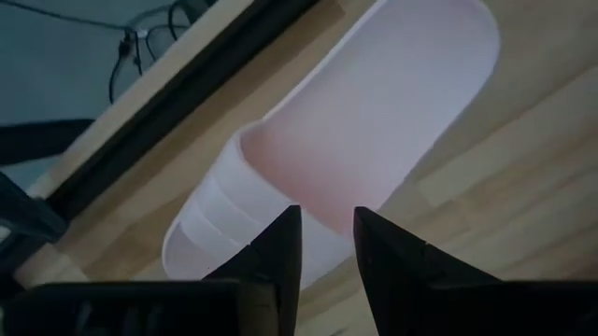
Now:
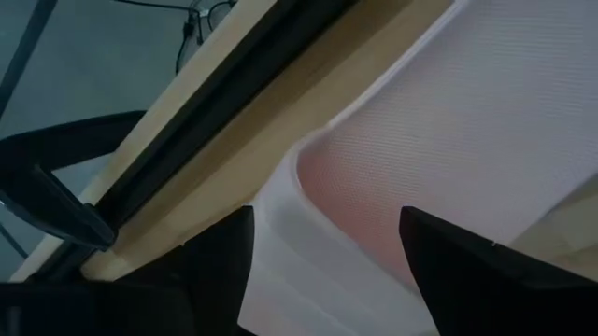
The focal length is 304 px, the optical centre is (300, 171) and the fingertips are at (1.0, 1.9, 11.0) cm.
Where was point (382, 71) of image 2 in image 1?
[302, 78]
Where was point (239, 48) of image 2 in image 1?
[196, 58]
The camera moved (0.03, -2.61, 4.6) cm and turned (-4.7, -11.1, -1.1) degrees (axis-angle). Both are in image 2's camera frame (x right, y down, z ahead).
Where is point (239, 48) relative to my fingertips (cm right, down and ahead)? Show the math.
Same point in image 1: (196, 58)
Lens distortion: small, but the point shifts too little to triangulate reliably
Estimated depth ≈ 13.7 cm
Right of the camera = (x - centre x) × depth / focal length = (239 - 300) × 13.7 / 304 = -2.7 cm
Down from the camera = (y - centre y) × depth / focal length = (48 - 171) × 13.7 / 304 = -5.5 cm
From the fingertips = (right, down, depth) - fingertips = (-2.7, -5.5, 13.7) - (1.0, 1.9, 11.0) = (-3.7, -7.4, 2.7) cm
Between the fingers? no
